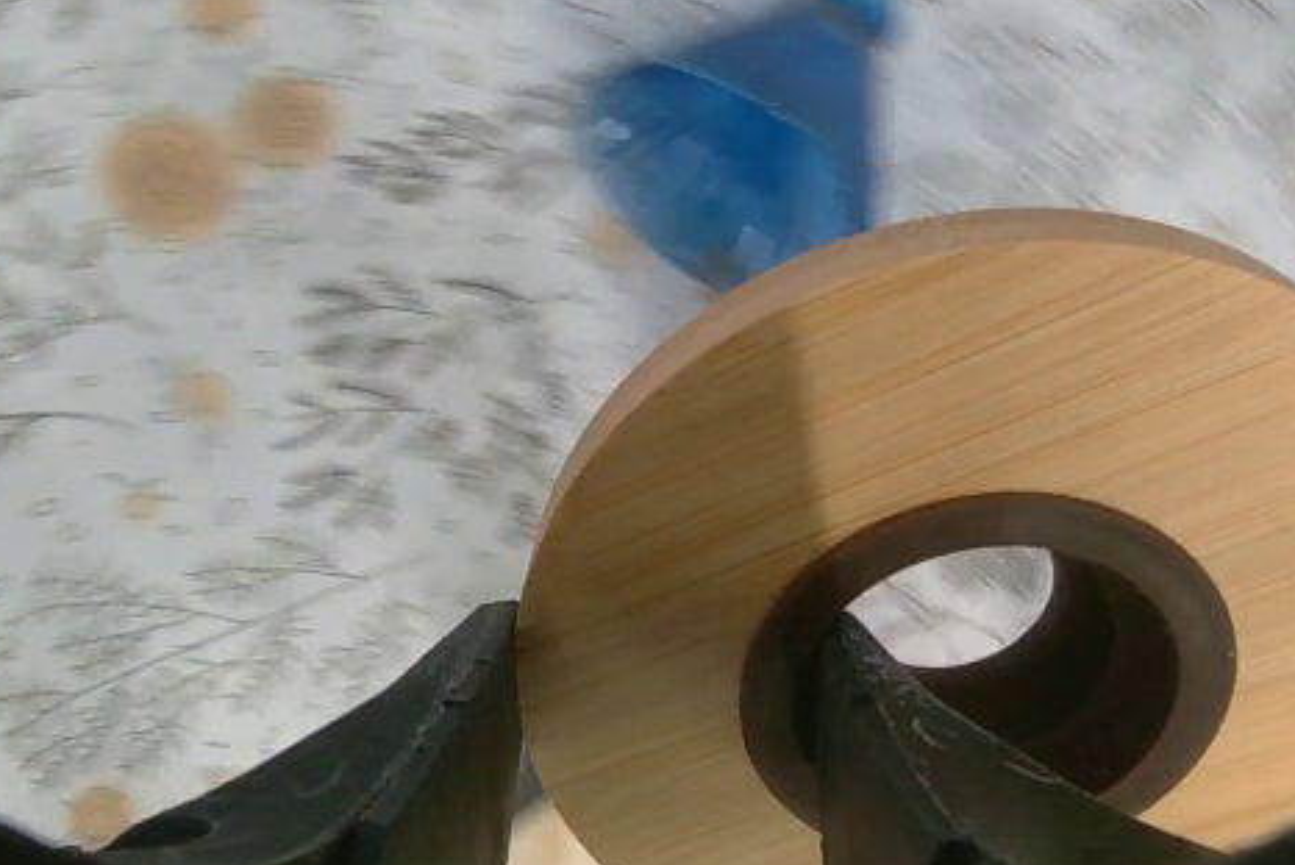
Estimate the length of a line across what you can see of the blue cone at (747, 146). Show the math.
Actual size ≈ 8.6 cm
Endpoints: (619, 210), (870, 85)
Size in the image = sqrt((870 - 619)^2 + (210 - 85)^2) = 280 px
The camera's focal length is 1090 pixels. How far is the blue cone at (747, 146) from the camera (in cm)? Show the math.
Distance from the camera = focal length * actual size / size in the image = 1090 * 8.6 / 280 = 33.5 cm
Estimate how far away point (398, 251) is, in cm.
33.9
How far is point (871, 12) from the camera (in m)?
0.309
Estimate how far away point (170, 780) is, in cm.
36.0
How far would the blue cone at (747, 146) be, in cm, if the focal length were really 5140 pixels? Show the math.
Distance from the camera = focal length * actual size / size in the image = 5140 * 8.6 / 280 = 157.9 cm
